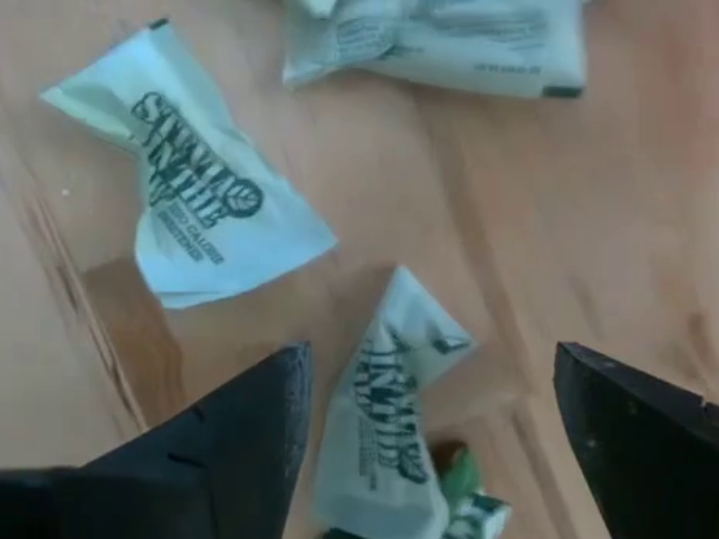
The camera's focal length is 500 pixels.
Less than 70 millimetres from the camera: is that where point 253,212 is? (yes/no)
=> no
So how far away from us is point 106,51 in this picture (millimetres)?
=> I'd estimate 109 millimetres.
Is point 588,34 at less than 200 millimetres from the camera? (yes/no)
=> yes
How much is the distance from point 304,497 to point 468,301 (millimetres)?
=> Roughly 60 millimetres in a straight line.
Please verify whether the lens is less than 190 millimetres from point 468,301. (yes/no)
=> yes
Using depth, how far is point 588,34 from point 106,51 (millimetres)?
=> The distance is about 104 millimetres.
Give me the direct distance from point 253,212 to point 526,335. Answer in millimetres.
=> Around 67 millimetres, point to point.
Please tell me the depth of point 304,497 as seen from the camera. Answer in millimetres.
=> Looks like 118 millimetres.
